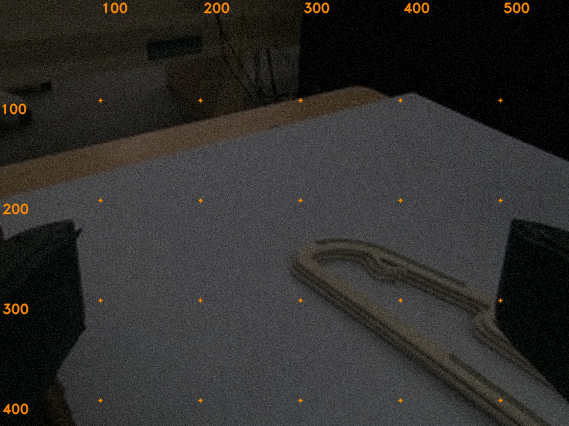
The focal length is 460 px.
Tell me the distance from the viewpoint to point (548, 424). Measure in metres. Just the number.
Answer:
0.295
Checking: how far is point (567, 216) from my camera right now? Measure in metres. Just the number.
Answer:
0.502
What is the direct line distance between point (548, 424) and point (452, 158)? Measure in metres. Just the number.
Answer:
0.346
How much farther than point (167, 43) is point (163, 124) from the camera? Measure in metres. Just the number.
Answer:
0.320
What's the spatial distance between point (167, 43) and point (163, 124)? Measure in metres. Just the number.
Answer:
0.397
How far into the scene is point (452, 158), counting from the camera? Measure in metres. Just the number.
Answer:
0.578
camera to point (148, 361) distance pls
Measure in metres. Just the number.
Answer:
0.292
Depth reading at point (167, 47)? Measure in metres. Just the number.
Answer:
1.549
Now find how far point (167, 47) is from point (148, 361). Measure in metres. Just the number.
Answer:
1.455
